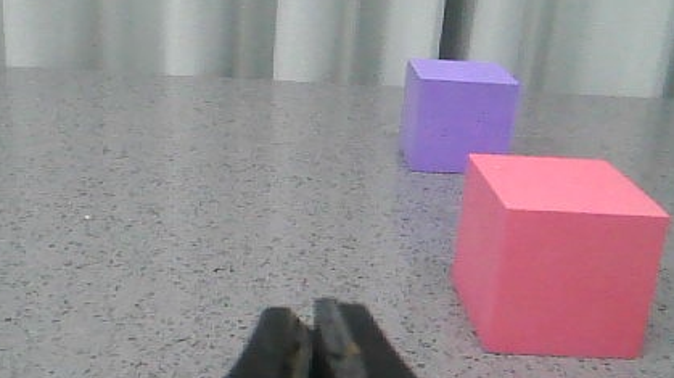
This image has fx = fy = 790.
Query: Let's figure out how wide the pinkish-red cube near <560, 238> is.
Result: Close to 8.2 cm.
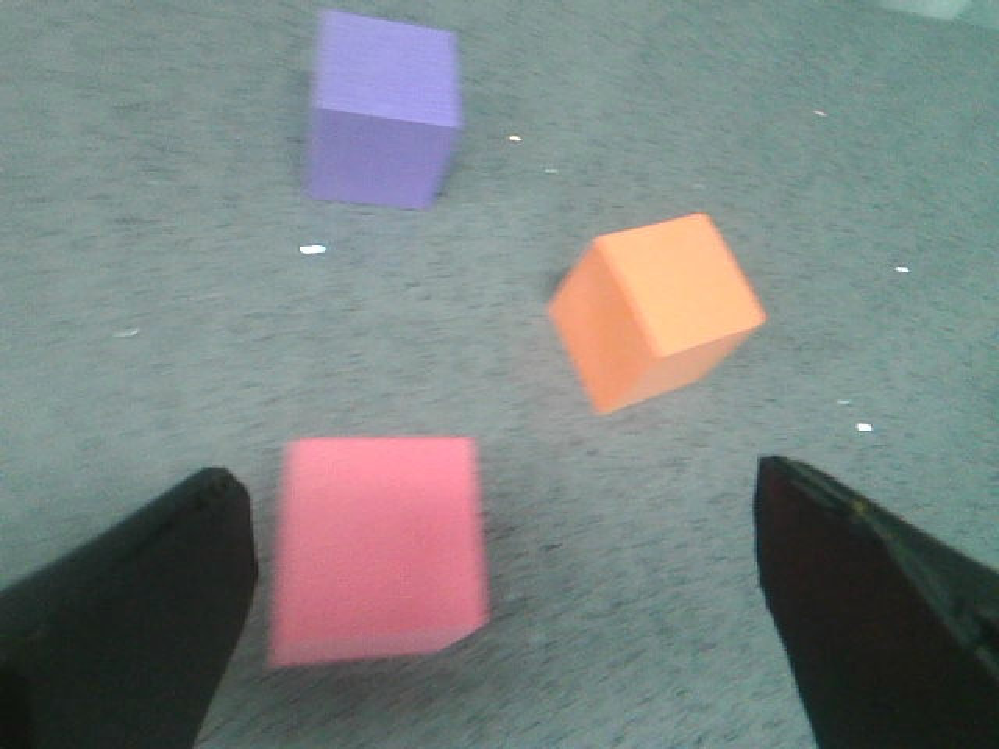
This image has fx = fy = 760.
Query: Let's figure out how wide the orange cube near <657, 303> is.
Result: Close to 8.5 cm.
